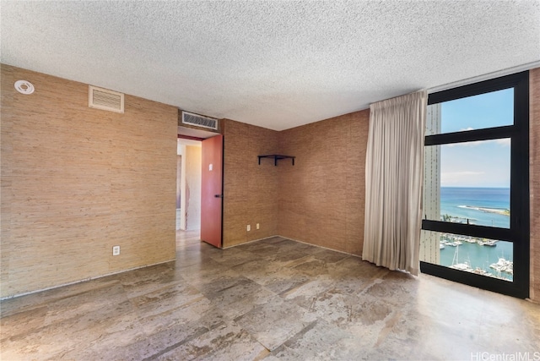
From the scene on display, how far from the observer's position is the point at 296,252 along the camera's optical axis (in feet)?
13.2

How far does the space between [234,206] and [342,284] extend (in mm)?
2544

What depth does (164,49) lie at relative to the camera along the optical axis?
206 cm

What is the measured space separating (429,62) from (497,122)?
1293mm

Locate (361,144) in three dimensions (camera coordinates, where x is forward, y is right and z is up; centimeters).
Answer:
(377, 167, 65)

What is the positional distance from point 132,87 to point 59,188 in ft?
5.30

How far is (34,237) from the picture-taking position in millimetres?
2484

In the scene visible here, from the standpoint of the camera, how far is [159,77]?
8.56 feet

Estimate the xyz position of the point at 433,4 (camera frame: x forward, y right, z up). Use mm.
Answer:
(1531, 1208, 1298)

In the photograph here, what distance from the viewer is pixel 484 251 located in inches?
106

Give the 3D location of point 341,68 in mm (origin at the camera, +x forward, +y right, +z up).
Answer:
(2408, 830, 1296)

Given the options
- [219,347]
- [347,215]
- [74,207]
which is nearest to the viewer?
[219,347]

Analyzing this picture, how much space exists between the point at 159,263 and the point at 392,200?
12.7 feet

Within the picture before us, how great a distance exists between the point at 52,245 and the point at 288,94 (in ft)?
12.2

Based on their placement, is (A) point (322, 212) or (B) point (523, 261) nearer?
(B) point (523, 261)

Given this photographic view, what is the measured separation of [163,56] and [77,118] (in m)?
1.62

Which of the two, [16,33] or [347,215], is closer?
[16,33]

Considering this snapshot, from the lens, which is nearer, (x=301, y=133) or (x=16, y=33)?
(x=16, y=33)

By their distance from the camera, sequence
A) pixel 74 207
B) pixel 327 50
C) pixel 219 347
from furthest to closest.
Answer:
pixel 74 207 > pixel 327 50 > pixel 219 347

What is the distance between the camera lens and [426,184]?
3.18 meters

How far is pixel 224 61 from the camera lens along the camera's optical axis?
2.26 m

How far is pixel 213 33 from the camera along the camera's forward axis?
6.01ft

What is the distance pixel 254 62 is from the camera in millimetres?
2285
